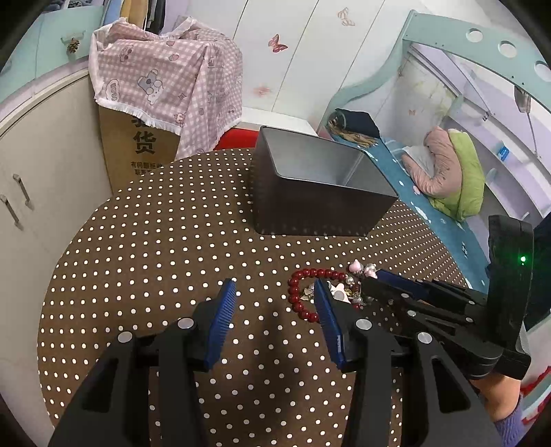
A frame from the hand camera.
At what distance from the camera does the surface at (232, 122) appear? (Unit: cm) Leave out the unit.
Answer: 105
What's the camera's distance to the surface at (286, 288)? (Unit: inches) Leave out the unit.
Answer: 7
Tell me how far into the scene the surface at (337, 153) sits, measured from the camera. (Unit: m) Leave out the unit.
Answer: 0.25
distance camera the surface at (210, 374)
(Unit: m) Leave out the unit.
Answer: 0.11
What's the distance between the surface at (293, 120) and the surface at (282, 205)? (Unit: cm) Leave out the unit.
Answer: 138
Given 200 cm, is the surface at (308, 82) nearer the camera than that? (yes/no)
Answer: Yes.
